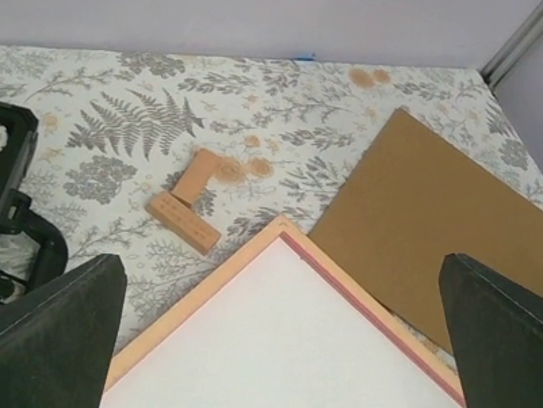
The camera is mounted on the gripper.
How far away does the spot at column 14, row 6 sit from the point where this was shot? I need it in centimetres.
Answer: 60.6 centimetres
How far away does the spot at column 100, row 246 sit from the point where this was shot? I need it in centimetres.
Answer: 55.2 centimetres
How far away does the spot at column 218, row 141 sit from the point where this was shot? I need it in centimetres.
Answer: 67.3 centimetres
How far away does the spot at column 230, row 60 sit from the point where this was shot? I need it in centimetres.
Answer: 76.0 centimetres
